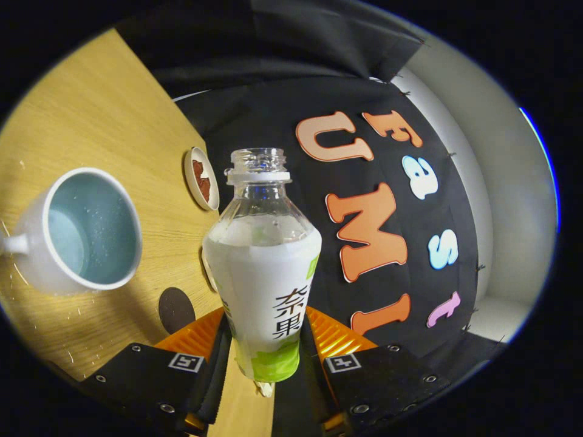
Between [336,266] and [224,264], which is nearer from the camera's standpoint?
[224,264]

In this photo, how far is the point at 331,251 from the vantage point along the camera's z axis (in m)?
0.67

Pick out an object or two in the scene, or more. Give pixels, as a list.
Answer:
- wooden table [86, 121]

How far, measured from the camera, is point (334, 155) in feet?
2.46

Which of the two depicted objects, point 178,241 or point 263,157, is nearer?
point 263,157

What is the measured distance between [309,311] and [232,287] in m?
0.07

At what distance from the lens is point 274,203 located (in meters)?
0.09

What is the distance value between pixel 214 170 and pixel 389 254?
2.513ft

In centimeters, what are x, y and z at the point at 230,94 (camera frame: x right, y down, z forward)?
(-27.8, -72.3, 78.0)

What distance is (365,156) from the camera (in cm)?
76.7

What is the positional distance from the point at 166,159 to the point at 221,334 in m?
0.42

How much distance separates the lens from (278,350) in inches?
4.04

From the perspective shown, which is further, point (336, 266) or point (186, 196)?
point (336, 266)

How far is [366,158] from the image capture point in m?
0.77

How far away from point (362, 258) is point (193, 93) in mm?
1134

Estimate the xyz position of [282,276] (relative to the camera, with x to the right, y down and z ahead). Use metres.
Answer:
(-0.004, 0.028, 0.080)

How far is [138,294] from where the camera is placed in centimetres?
17.4

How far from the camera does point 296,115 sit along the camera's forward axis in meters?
0.78
